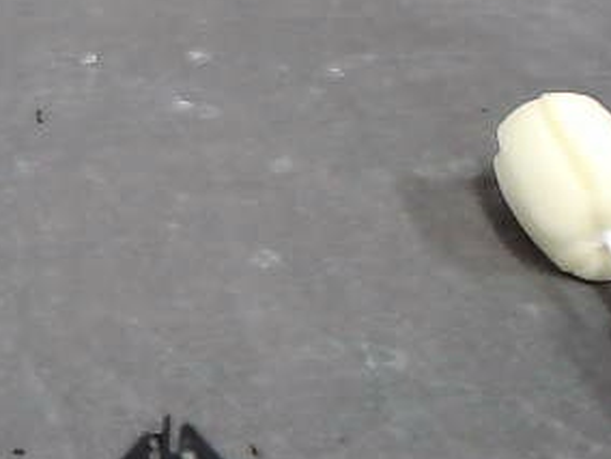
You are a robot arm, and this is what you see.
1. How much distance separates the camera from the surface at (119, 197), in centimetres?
42.4
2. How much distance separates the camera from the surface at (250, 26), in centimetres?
62.0
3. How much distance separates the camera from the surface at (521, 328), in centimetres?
36.7
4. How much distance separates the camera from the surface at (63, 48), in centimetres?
56.6
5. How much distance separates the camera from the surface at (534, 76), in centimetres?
58.0
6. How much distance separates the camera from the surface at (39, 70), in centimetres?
53.9
